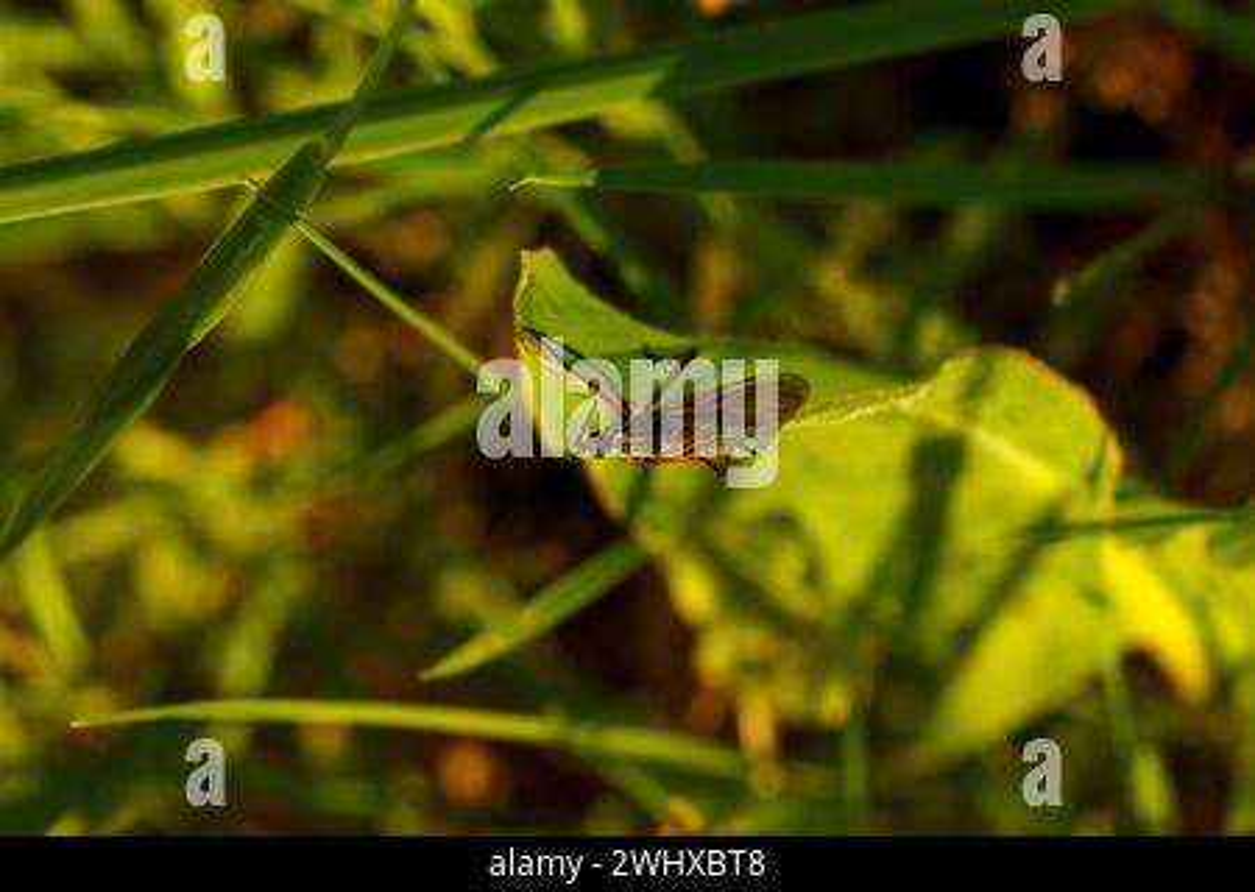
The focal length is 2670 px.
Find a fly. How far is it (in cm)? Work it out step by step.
Position in the image: (681, 416)
Endpoints: (525, 341), (782, 425)
Size in pixels = √((782 − 525)² + (425 − 341)²) = 270 px
Real size ≈ 1.1 cm
Depth = focal length × real size ÷ size in pixels = 2670 × 1.1 ÷ 270 = 10.9 cm
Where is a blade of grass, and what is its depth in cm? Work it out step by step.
Position in the image: (467, 723)
Endpoints: (71, 723), (824, 773)
Size in pixels = √((824 − 71)² + (773 − 723)²) = 755 px
Real size ≈ 3.9 cm
Depth = focal length × real size ÷ size in pixels = 2670 × 3.9 ÷ 755 = 13.8 cm
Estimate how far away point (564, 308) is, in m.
0.110
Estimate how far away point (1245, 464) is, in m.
0.157
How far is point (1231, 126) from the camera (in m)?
0.157
